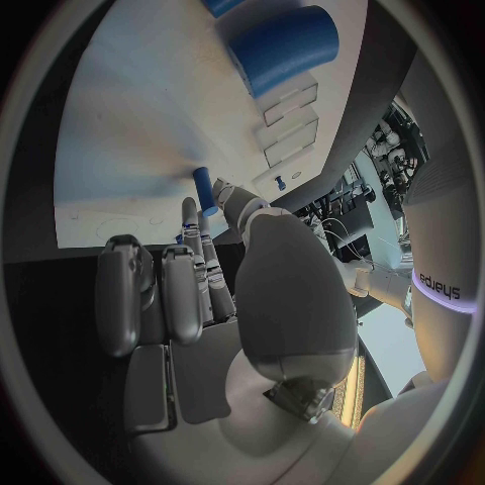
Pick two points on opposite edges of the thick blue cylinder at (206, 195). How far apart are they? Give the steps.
Real size: about 4.4 cm
Edges: (199, 167), (211, 214)
Size in the image = sqrt((211 - 199)^2 + (214 - 167)^2) = 49 px
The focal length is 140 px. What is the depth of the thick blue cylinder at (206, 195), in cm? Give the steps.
Distance from the camera = focal length * real size / size in the image = 140 * 4.4 / 49 = 12.6 cm
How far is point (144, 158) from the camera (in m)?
0.092
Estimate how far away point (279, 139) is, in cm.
12.1
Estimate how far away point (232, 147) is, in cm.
13.2
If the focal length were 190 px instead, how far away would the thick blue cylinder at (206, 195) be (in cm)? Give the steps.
Distance from the camera = focal length * real size / size in the image = 190 * 4.4 / 49 = 17.1 cm
